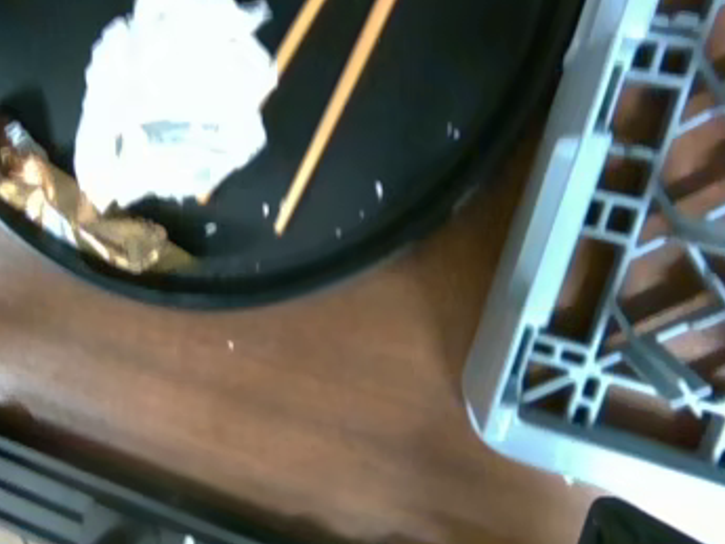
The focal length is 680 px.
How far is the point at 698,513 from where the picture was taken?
317 mm

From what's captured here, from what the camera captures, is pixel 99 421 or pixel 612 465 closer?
pixel 612 465

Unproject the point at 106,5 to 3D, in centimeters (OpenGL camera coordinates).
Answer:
(-13.9, 14.6, -35.5)

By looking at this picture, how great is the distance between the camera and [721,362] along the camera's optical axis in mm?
332

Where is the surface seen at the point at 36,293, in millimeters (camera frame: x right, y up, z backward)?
(-196, -13, -386)

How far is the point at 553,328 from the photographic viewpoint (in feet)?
1.109

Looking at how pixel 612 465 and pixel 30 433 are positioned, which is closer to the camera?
pixel 612 465

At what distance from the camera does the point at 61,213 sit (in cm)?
34.3

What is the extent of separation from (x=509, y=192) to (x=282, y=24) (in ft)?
0.452

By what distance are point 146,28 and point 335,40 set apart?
0.092 metres

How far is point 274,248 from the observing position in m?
0.356

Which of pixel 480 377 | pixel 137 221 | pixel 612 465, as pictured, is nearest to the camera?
pixel 480 377

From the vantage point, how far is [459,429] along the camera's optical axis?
0.358 metres

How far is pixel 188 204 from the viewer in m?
0.358

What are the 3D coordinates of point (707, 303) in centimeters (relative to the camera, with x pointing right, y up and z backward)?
(14.7, -1.4, -32.6)

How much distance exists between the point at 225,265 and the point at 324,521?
0.151 meters

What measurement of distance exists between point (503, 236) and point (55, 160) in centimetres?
24.6

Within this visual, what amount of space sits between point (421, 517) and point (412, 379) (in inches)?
2.94

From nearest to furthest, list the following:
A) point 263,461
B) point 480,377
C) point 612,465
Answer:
point 480,377 → point 612,465 → point 263,461

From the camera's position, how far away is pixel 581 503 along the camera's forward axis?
0.353m

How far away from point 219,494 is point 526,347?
211 mm

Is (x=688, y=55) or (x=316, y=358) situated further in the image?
(x=316, y=358)

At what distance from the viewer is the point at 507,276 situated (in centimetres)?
30.0
